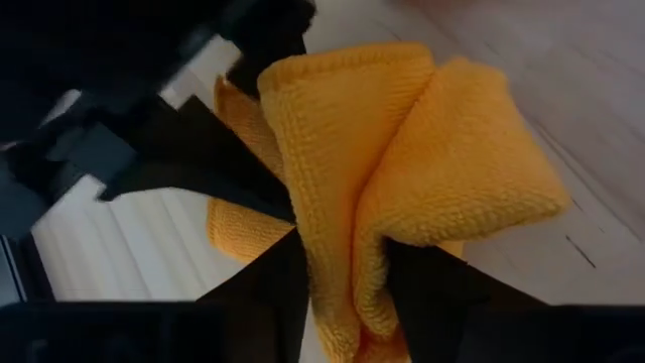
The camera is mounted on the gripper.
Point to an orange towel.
[403, 162]

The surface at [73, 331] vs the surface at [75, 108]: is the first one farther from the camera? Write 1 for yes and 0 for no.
0

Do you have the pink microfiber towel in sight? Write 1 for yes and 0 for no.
0

